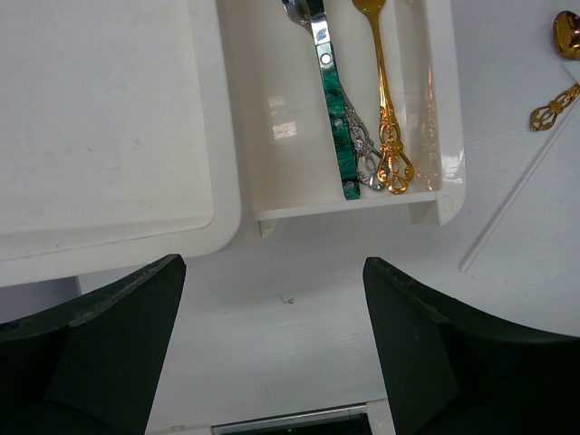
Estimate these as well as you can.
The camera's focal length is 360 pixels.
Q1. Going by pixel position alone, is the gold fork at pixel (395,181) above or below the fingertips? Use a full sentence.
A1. In the photo, the gold fork at pixel (395,181) is above the fingertips.

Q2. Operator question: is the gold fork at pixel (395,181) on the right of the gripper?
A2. Yes

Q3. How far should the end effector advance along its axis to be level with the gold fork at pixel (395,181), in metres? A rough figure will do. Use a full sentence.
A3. The approach depth from the fingertips to the gold fork at pixel (395,181) is about 0.10 m.

